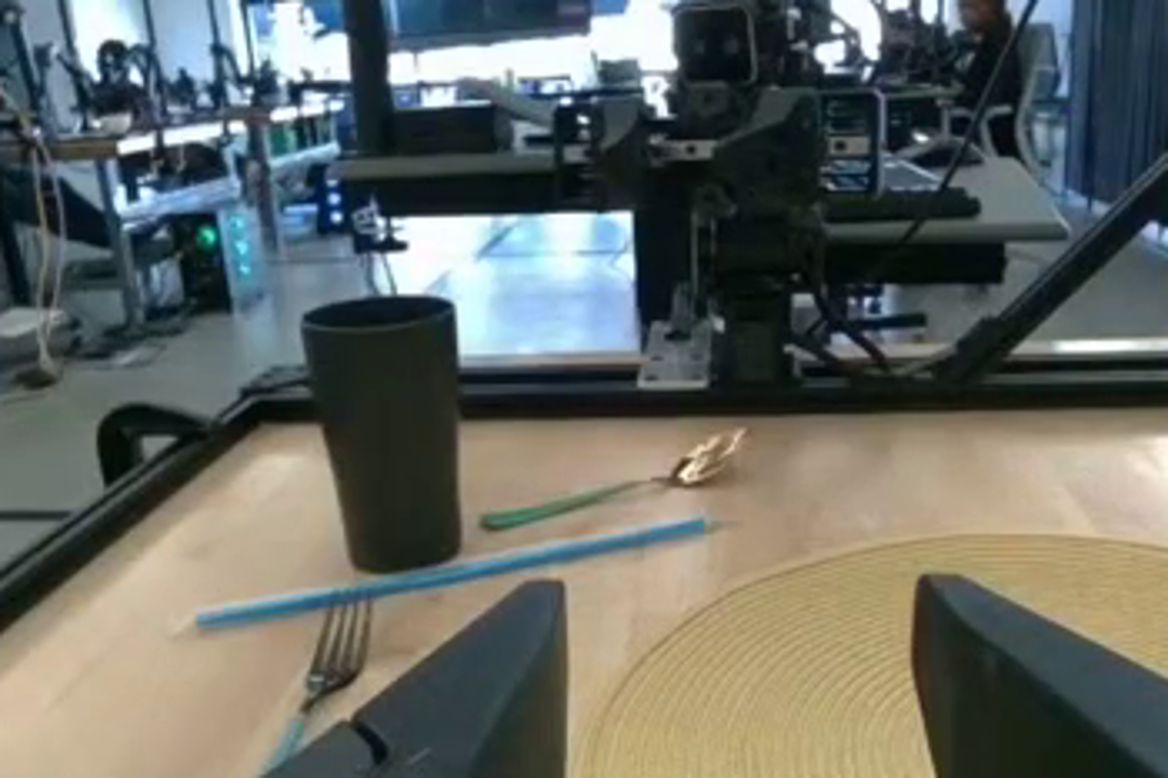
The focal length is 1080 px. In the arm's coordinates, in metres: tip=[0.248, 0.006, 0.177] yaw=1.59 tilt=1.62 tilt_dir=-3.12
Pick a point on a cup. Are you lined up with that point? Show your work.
Cup: at (385, 432)
Where the gripper would land, going straight down: below the picture
Error right in the picture ≈ -0.137 m
Error up in the picture ≈ 0.402 m
Picture right, in the arm's axes = (cos(yaw), sin(yaw)) = (cos(1.59), sin(1.59)) = (-0.019, 1.000)
Picture up, in the arm's axes = (-sin(yaw), cos(yaw)) = (-1.000, -0.019)
Move = error right · picture right + error up · picture up = -0.137 · (-0.019, 1.000) + 0.402 · (-1.000, -0.019) = (-0.399, -0.145) m
Target = tip + move = (0.248, 0.006) + (-0.399, -0.145) = (-0.151, -0.139) m
Distance to move = √((-0.399)² + (-0.145)²) = 0.425 m
Lined up (within 0.02 m)? 0.425 ≥ 0.02, so no
